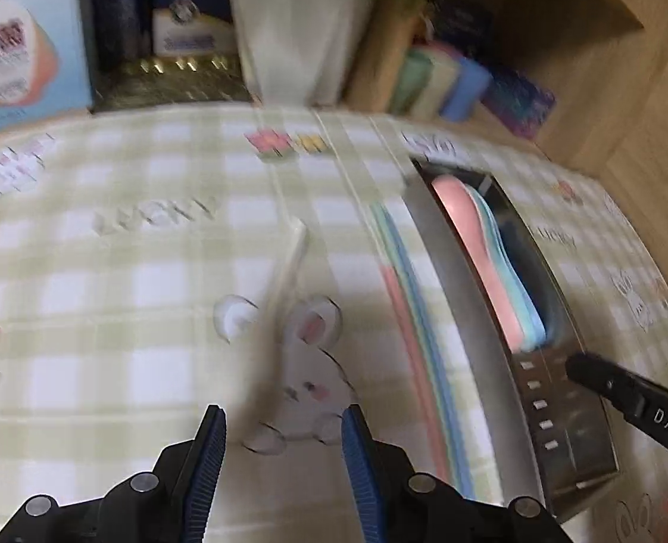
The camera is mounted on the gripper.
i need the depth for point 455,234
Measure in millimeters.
247 millimeters.

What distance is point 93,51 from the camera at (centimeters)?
35 centimeters.

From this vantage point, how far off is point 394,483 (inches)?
3 inches.

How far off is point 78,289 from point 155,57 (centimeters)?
50 centimeters.

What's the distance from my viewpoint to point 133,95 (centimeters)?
40 centimeters.

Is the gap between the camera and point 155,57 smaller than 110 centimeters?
Yep.

